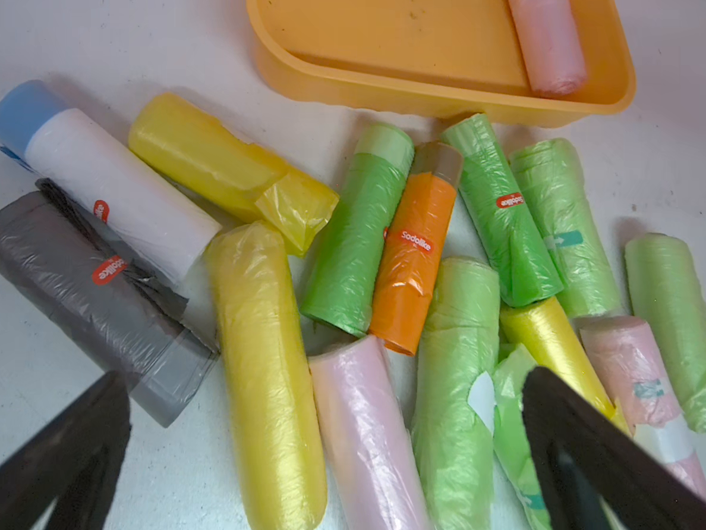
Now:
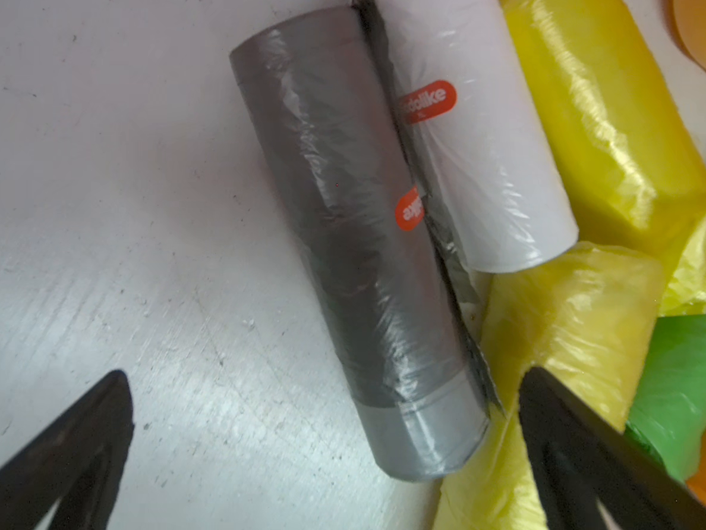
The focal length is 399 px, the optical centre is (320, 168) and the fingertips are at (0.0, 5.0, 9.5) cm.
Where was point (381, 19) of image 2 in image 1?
[58, 187]
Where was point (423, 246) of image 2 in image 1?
[123, 287]
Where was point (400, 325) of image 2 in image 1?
[118, 335]
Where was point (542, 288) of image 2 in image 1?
[213, 271]
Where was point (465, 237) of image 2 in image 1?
[161, 268]
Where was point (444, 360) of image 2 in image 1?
[160, 340]
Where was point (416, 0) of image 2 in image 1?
[68, 170]
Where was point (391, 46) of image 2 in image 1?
[68, 197]
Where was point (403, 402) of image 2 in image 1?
[142, 376]
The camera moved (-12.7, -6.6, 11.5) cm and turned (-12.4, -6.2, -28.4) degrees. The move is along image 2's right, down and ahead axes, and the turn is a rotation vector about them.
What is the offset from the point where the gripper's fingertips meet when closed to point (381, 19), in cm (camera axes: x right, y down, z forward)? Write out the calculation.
Same point in image 1: (58, 187)
Lens distortion: small
Corrected for the turn = (58, 187) rotated by (12.4, 6.2, 28.4) degrees = (147, -11)
Disparity in x = 147 - 381 = -234 px
Pixels from centre = 147 - 320 = -173 px
Depth = (focal length * move right - pixels from centre * move ahead) / disparity = (399 * (-12.7) - (-173) * 11.5) / (-234) = (-5067.3 - (-1989.5)) / (-234) = -3077.8 / (-234) = 13.2 cm
Right of the camera ≈ 2.0 cm
Down from the camera ≈ -4.6 cm
Offset = (right, down, depth) - fingertips = (2.0, -4.6, 13.2) - (0.0, 5.0, 9.5) = (2.0, -9.6, 3.7) cm
Between the fingers? no
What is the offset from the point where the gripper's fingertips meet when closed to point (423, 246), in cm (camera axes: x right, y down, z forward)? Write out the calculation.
Same point in image 1: (123, 287)
Lens distortion: small
Corrected for the turn = (123, 287) rotated by (12.4, 6.2, 28.4) degrees = (165, 107)
Disparity in x = 165 - 423 = -258 px
Pixels from centre = 165 - 320 = -155 px
Depth = (focal length * move right - pixels from centre * move ahead) / disparity = (399 * (-12.7) - (-155) * 11.5) / (-258) = (-5067.3 - (-1782.5)) / (-258) = -3284.8 / (-258) = 12.7 cm
Right of the camera ≈ 3.3 cm
Down from the camera ≈ 2.3 cm
Offset = (right, down, depth) - fingertips = (3.3, 2.3, 12.7) - (0.0, 5.0, 9.5) = (3.3, -2.7, 3.2) cm
Between the fingers? no
